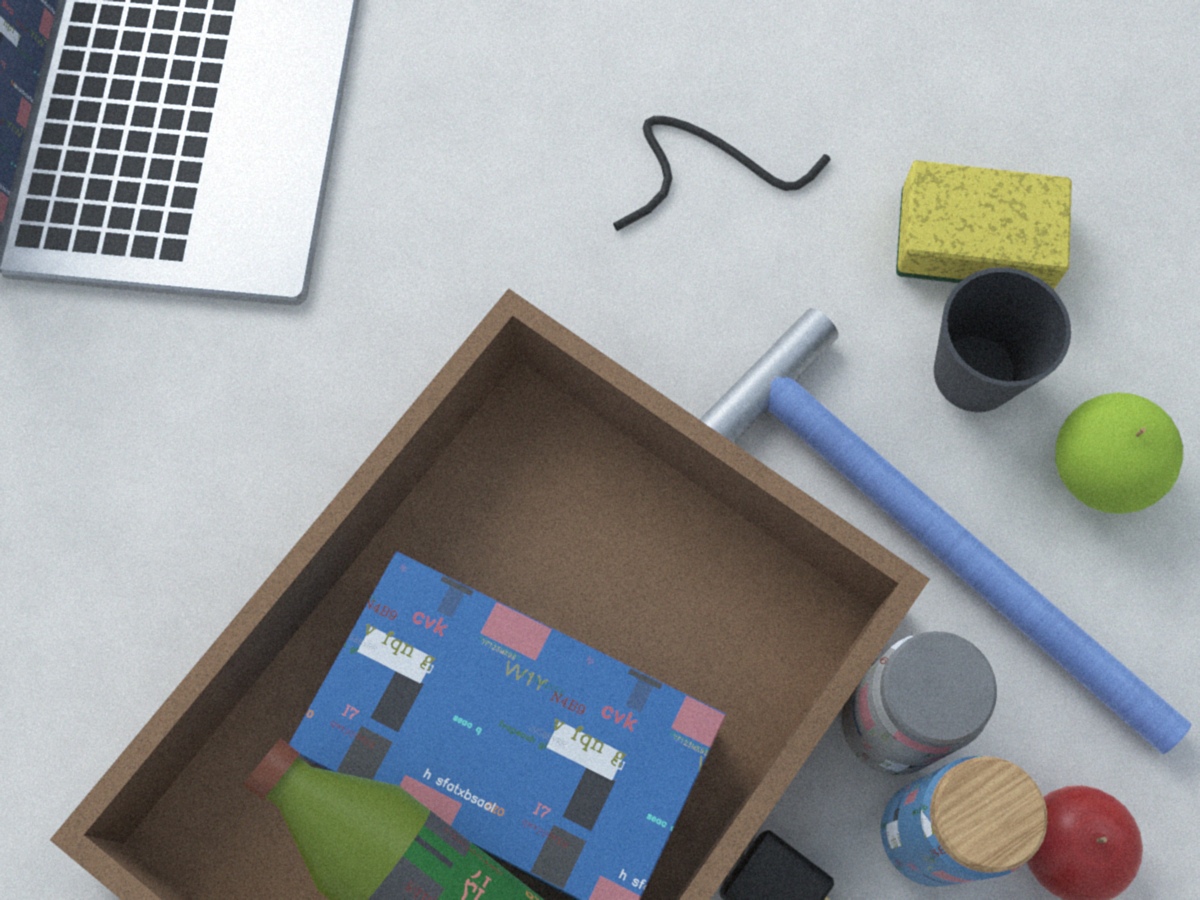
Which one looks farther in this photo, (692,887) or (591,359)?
(591,359)

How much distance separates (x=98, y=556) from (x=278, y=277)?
209mm

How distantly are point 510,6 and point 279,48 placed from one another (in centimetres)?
16.2

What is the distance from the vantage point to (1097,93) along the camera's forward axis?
1027 mm

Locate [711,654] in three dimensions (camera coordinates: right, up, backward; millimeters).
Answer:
(67, -123, -901)

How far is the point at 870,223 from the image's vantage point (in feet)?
3.265

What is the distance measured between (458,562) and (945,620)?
11.79 inches

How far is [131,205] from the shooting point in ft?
3.227

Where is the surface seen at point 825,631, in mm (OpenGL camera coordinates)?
(137, -110, -906)

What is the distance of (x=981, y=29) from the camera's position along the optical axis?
1.042 meters

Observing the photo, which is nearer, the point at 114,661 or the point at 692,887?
the point at 692,887

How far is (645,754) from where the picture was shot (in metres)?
0.817

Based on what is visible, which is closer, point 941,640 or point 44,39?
point 941,640

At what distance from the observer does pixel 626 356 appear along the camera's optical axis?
96.4 centimetres

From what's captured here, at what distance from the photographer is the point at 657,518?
92.7 centimetres

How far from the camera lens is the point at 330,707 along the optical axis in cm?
82.4

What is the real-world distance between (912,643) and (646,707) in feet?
0.495
